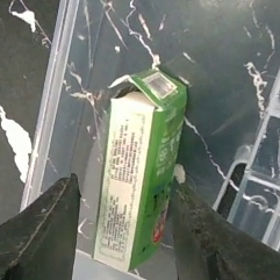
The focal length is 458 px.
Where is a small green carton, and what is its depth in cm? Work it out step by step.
Position in the image: (138, 168)
Edges: (120, 269), (153, 69)
Apparent size = √((153 - 120)² + (269 - 69)²) = 203 px
True size ≈ 6.8 cm
Depth = focal length × true size / apparent size = 458 × 6.8 / 203 = 15.3 cm
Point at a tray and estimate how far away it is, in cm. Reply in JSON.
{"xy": [70, 26], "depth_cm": 17.2}
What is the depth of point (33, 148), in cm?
19.1
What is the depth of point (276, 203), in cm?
16.2
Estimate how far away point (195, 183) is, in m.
0.171
